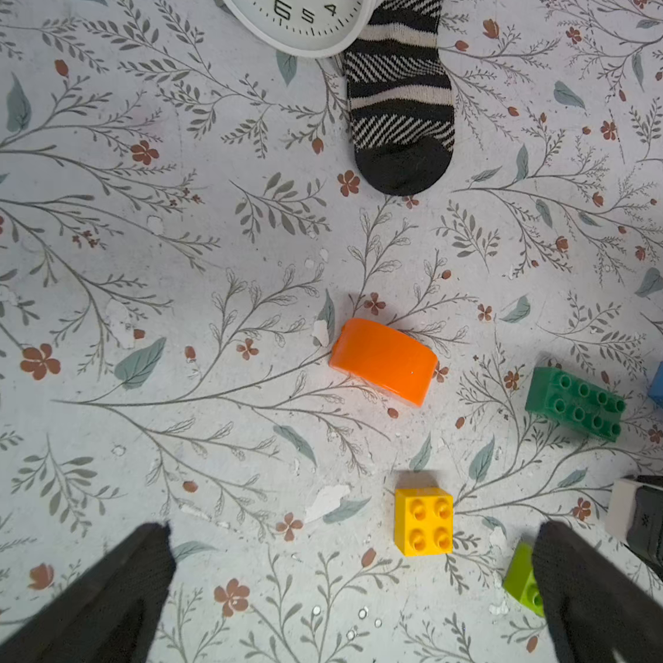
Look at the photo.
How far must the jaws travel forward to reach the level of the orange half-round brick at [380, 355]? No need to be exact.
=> I'd say 13 cm.
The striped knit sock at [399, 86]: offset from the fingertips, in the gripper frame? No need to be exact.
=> In the gripper's own frame, the offset from the fingertips to the striped knit sock at [399, 86] is 3 cm to the right, 10 cm up and 25 cm forward.
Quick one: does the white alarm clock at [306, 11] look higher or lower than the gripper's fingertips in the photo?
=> In the photo, the white alarm clock at [306, 11] appears higher than the gripper's fingertips.
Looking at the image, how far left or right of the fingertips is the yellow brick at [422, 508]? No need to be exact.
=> Maybe 4 cm to the right.
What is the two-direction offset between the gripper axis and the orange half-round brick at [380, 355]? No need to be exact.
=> Shift 1 cm to the right and 3 cm down.
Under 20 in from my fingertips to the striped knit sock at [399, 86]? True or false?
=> True
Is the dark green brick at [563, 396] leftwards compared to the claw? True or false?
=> False
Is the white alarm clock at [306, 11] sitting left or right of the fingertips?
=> Left, that's it.
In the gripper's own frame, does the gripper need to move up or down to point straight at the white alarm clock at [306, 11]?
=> In the end effector's frame, the vertical direction toward the white alarm clock at [306, 11] is up.
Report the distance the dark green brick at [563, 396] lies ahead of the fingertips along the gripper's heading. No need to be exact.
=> 16 cm from the fingertips.
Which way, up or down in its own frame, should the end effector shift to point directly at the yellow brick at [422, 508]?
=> In gripper coordinates, pointing straight at the yellow brick at [422, 508] requires the gripper to move down.
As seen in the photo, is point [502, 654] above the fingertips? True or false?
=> False.
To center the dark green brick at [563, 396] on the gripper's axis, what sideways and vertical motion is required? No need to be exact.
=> Aligning the claw with the dark green brick at [563, 396] in the end effector's frame takes 14 cm to the right and 8 cm down.
